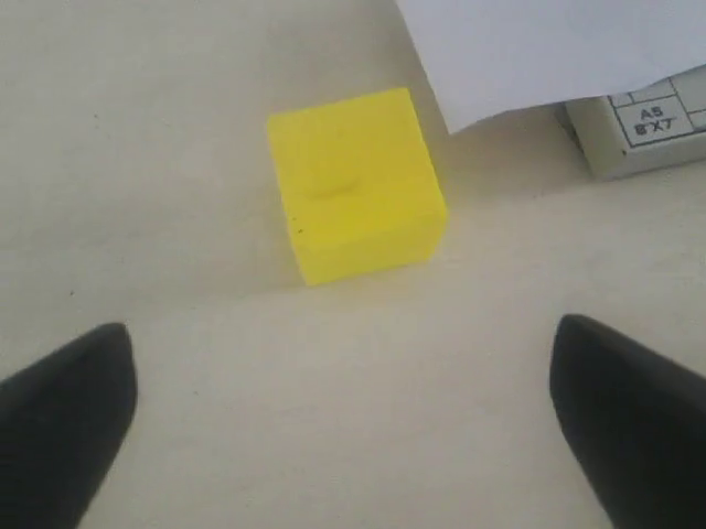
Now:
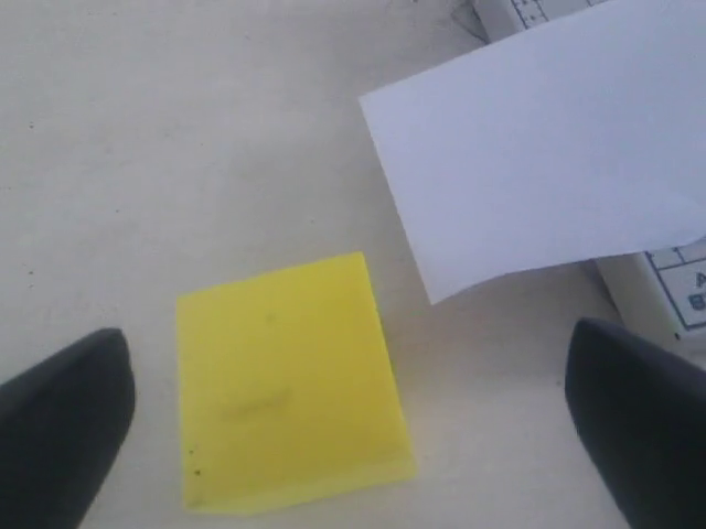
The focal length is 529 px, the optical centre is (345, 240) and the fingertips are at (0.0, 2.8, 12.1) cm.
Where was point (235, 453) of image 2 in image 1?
[325, 218]
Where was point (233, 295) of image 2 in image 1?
[311, 118]
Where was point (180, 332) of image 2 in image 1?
[274, 143]
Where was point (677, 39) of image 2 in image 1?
out of view
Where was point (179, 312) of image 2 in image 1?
[271, 129]
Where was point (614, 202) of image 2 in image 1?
[588, 58]
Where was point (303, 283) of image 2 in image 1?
[364, 109]
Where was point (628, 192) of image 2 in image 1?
[598, 50]
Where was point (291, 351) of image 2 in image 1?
[358, 155]
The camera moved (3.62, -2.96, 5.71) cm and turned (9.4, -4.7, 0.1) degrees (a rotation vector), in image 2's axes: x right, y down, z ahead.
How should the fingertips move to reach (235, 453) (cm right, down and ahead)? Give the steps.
In image 1: (325, 218)
Lens distortion: small
Corrected for the turn = (325, 218) rotated by (-9.4, 4.7, -0.1) degrees = (369, 305)
Shift in y = 305 − 453 = -148 px
Pixels from centre = 305 − 240 = 65 px
Depth = (focal length × move down − pixels from centre × move ahead) / shift = (529 × (-2.96) − 65 × 5.71) / (-148) = (-1565.84 − 371.15) / (-148) = -1936.99 / (-148) = 13.1 cm
Right of the camera = (x − centre x) × depth / focal length = (235 − 345) × 13.1 / 529 = -2.7 cm
Down from the camera = (y − centre y) × depth / focal length = (453 − 240) × 13.1 / 529 = 5.3 cm
From the fingertips = (right, down, depth) − fingertips = (-2.7, 5.3, 13.1) − (0.0, 2.8, 12.1) = (-2.7, 2.5, 1.0) cm
Between the fingers? no
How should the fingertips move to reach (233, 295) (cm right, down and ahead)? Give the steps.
In image 1: (311, 118)
Lens distortion: small
Corrected for the turn = (311, 118) rotated by (-9.4, 4.7, -0.1) degrees = (355, 207)
Shift in x = 355 − 233 = 122 px
Pixels from centre = 355 − 345 = 10 px
Depth = (focal length × move right − pixels from centre × move ahead) / shift = (529 × 3.62 − 10 × 5.71) / 122 = (1914.98 − 57.1) / 122 = 1857.88 / 122 = 15.2 cm
Right of the camera = (x − centre x) × depth / focal length = (233 − 345) × 15.2 / 529 = -3.2 cm
Down from the camera = (y − centre y) × depth / focal length = (295 − 240) × 15.2 / 529 = 1.6 cm
From the fingertips = (right, down, depth) − fingertips = (-3.2, 1.6, 15.2) − (0.0, 2.8, 12.1) = (-3.2, -1.2, 3.1) cm
Between the fingers? no
